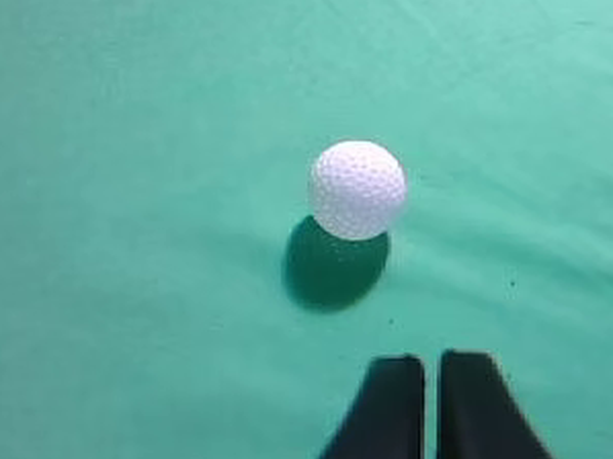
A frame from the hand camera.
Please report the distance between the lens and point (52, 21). I'd say 19.2 inches.
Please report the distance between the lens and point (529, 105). I'd say 18.0 inches.
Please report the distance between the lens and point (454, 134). I'd say 17.6 inches.
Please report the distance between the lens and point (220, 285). I'd say 15.8 inches.
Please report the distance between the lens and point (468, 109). I'd say 17.9 inches.
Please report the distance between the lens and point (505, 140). I'd say 17.5 inches.
